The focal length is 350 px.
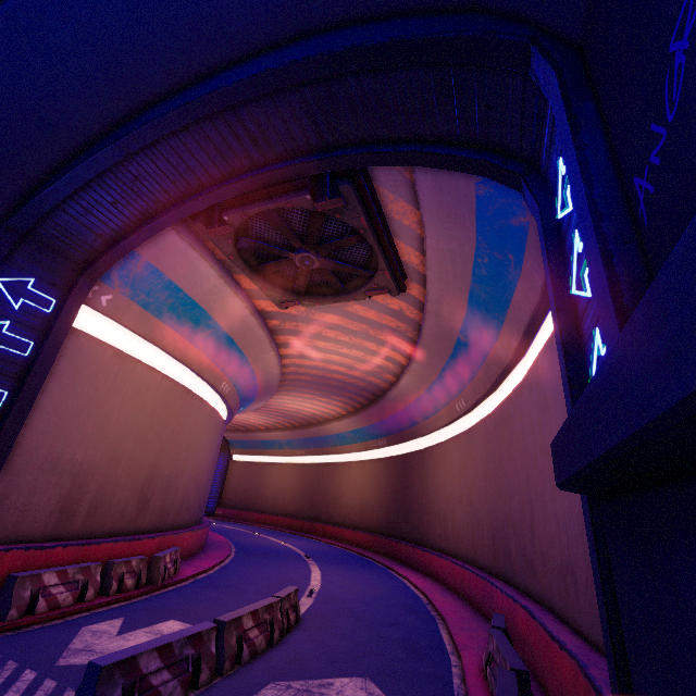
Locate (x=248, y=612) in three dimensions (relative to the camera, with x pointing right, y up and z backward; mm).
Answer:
(-2290, -6093, -8008)

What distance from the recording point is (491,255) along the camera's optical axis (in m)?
9.80

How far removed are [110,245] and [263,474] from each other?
42.4 meters

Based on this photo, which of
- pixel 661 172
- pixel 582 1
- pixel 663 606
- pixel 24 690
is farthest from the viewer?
pixel 24 690

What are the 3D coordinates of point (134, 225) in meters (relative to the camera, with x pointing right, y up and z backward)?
(-6.67, 3.82, -10.86)

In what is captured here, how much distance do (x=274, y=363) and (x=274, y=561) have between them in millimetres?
11470

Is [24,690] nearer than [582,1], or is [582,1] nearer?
[582,1]

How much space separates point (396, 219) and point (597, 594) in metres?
10.1

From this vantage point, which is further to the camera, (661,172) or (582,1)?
(582,1)

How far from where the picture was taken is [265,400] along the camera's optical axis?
30281mm

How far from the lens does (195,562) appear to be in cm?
1659

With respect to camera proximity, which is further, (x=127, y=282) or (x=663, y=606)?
(x=127, y=282)

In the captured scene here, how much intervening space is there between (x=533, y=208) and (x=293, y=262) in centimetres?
868

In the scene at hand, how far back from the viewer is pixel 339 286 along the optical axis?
14047 mm

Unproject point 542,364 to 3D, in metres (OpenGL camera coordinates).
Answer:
(5.26, -0.46, -9.44)

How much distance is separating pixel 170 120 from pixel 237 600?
1457 cm

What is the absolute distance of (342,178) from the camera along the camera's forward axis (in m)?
9.15

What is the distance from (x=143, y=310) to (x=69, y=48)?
7.77 metres

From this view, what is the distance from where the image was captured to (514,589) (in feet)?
37.0

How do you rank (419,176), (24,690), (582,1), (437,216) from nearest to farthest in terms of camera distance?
1. (582,1)
2. (24,690)
3. (419,176)
4. (437,216)

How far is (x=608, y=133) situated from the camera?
11.3 ft

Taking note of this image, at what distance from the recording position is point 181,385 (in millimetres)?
16266

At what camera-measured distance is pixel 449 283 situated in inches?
476
